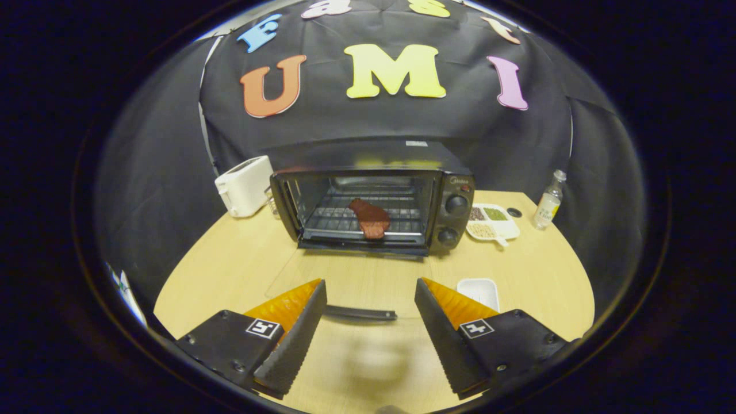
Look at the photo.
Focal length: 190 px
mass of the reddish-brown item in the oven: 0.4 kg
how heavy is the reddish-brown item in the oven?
it's 0.4 kg.
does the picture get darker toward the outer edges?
yes, the corners and outer edges are nearly black around the round fisheye view.
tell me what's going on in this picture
a two-jawed gripper is facing an open toaster oven with a reddish-brown item inside, on a light wood table with a white toaster, some dishes and a bottle, and colorful letters on a black curtain behind.
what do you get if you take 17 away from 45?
28
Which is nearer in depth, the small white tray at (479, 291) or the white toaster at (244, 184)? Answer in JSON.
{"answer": "small white tray"}
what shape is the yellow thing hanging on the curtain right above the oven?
the letter m
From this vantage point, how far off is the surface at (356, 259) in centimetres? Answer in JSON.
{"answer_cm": 35.7}
